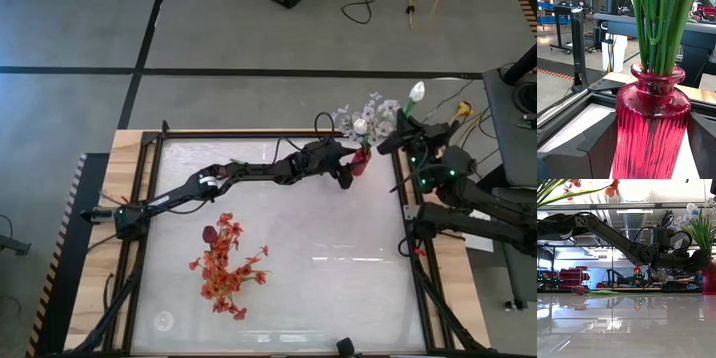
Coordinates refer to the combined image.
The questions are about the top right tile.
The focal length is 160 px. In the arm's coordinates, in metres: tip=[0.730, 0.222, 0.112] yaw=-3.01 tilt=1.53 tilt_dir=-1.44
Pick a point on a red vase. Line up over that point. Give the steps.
Red vase: at (652, 126)
Going straight down, the gripper lands at: (651, 118)
Error right in the picture ~ -0.001 m
Error up in the picture ~ -0.013 m
Picture right, in the arm's axes = (cos(yaw), sin(yaw)) = (cos(-3.01), sin(-3.01)) = (-0.991, -0.131)
Picture up, in the arm's axes = (-sin(yaw), cos(yaw)) = (0.131, -0.991)
Move = error right * picture right + error up * picture up = -0.001 * (-0.991, -0.131) + (-0.013) * (0.131, -0.991) = (-0.001, 0.013) m
Goal = tip + move = (0.730, 0.222) + (-0.001, 0.013) = (0.729, 0.235) m
Length of the move = sqrt((-0.001)**2 + 0.013**2) = 0.013 m
Lined up to begin with (within 0.02 m)? 0.013 < 0.02, so yes
